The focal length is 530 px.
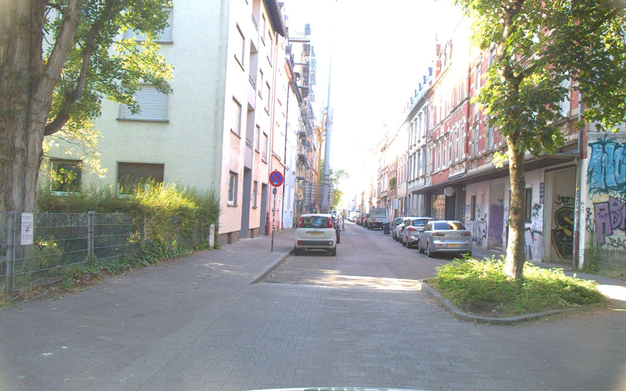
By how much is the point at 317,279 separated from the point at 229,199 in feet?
27.9

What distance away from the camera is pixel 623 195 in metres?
16.4

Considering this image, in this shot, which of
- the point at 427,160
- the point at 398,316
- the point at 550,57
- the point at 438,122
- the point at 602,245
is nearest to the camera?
the point at 398,316

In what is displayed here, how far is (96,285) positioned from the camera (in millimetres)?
8836

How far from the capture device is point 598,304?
9.66 m

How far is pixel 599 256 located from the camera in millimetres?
16019

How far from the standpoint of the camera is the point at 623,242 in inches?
645

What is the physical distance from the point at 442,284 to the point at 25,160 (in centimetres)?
799

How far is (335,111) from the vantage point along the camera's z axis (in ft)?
172

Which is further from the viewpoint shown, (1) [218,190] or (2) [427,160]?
(2) [427,160]

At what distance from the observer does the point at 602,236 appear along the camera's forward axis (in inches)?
643

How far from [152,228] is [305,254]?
881 centimetres

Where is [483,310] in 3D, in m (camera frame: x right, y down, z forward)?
(2.60, 1.77, 8.26)

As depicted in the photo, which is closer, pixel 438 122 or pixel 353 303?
pixel 353 303

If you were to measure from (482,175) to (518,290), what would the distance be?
16.2 m

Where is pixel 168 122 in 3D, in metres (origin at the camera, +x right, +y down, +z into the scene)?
(-5.44, -2.44, 19.08)

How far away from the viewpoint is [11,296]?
274 inches

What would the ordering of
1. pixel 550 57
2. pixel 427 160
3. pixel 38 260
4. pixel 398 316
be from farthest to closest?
pixel 427 160, pixel 550 57, pixel 38 260, pixel 398 316

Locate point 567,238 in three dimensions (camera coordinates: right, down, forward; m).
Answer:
(9.33, 1.65, 19.71)

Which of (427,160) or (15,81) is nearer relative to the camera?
(15,81)

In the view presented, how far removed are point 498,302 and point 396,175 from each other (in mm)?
62278

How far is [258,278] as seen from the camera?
11867mm

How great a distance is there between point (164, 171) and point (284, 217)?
77.3 feet
